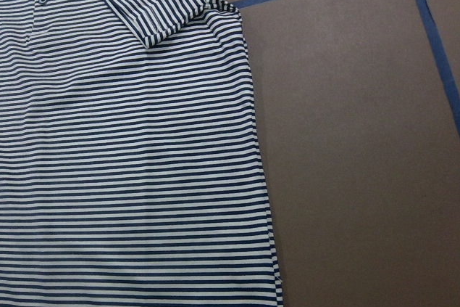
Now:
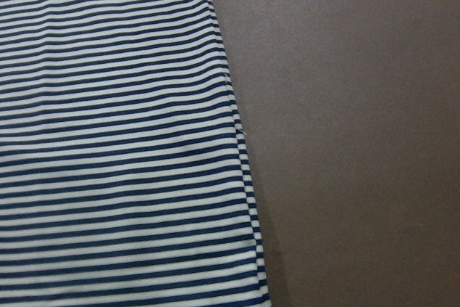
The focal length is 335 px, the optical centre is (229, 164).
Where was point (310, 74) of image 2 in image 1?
[333, 232]
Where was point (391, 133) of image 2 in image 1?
[389, 288]
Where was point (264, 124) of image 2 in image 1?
[296, 270]
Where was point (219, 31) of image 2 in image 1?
[267, 191]
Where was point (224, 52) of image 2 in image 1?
[270, 209]
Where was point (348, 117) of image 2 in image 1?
[358, 272]
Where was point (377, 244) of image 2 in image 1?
out of view
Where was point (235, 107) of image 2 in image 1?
[276, 257]
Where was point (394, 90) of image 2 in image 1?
[396, 252]
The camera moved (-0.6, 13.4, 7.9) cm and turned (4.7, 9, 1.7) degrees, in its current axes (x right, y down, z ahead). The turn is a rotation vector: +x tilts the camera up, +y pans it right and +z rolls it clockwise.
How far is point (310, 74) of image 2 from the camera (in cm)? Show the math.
Match in image 1: (333, 232)
Lens distortion: small
With the camera's turn undone = (333, 232) rotated by (-4.7, -9, -1.7) degrees = (281, 256)
Disparity in y = 256 - 74 = 182 px
Pixels from centre = 256 - 164 = 92 px
Depth = (focal length · move down - pixels from centre · move ahead) / disparity = (335 · 13.4 - 92 · 7.9) / 182 = (4489 - 726.8) / 182 = 3762.2 / 182 = 20.7 cm
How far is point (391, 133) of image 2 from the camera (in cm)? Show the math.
Match in image 1: (389, 288)
Lens distortion: small
With the camera's turn undone = (389, 288) rotated by (-4.7, -9, -1.7) degrees = (336, 308)
Disparity in y = 308 - 133 = 175 px
Pixels from centre = 308 - 164 = 144 px
Depth = (focal length · move down - pixels from centre · move ahead) / disparity = (335 · 13.4 - 144 · 7.9) / 175 = (4489 - 1137.6) / 175 = 3351.4 / 175 = 19.2 cm
